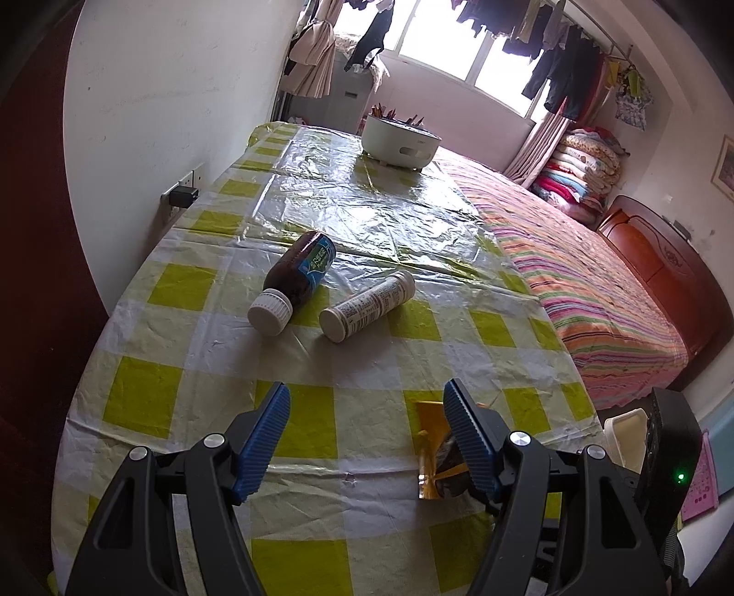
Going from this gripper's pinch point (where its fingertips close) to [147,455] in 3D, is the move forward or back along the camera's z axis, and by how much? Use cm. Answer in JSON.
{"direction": "back", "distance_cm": 7.1}

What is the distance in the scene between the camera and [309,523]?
0.13m

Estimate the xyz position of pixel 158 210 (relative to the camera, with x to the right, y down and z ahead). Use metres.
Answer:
(-0.476, -0.229, 0.482)

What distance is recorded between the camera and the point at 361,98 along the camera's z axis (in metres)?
1.62

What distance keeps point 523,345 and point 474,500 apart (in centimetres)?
21.5

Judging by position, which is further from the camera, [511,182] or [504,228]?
[511,182]

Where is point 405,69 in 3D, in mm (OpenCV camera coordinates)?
(340, -2168, 1824)

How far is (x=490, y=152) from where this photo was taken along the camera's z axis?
2.43 meters

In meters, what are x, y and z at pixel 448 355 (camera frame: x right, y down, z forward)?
(0.079, 0.043, 0.264)

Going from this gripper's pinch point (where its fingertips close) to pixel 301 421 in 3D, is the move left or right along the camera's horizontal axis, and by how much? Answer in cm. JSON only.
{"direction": "left", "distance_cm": 4.4}

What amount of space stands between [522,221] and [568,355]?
59.0cm

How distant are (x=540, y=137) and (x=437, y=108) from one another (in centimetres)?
114.5

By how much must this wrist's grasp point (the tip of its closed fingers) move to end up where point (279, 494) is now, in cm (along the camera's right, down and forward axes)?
(-5.2, 7.5, 0.6)

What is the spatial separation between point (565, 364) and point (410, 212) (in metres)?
0.36

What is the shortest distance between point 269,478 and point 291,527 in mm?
34

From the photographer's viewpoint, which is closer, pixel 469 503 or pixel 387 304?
pixel 469 503

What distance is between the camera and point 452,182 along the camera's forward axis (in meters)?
0.77

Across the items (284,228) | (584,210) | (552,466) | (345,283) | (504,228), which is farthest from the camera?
(584,210)

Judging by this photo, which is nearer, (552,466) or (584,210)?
(552,466)

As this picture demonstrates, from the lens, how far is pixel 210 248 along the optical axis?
26.1 cm

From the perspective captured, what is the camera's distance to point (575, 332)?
419 mm

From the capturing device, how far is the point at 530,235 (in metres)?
0.67

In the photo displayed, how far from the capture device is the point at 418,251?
390 millimetres

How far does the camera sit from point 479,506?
161 mm

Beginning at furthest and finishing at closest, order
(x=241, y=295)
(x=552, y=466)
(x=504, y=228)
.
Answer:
1. (x=504, y=228)
2. (x=241, y=295)
3. (x=552, y=466)

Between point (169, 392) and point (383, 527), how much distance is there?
167mm

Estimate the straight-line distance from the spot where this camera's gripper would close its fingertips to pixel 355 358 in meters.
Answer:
0.10
